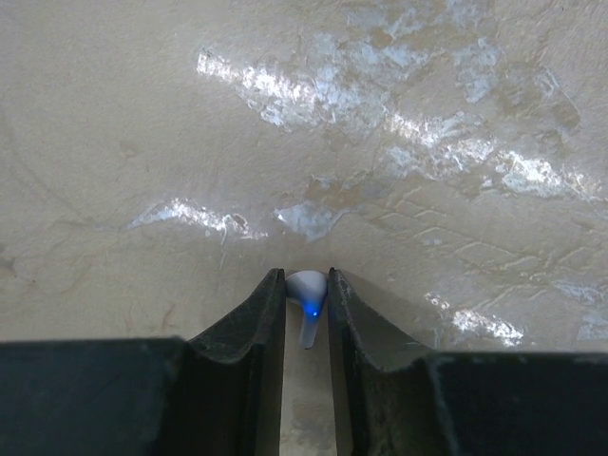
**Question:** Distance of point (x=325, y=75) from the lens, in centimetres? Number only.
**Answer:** 14.2

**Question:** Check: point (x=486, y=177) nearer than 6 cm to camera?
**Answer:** no

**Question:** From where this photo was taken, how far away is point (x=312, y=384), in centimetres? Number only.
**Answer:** 16.1

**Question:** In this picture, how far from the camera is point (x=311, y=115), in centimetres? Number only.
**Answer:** 14.5

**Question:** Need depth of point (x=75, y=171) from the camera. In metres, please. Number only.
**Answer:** 0.169

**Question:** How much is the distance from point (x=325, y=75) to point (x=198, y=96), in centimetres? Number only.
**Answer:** 5.3

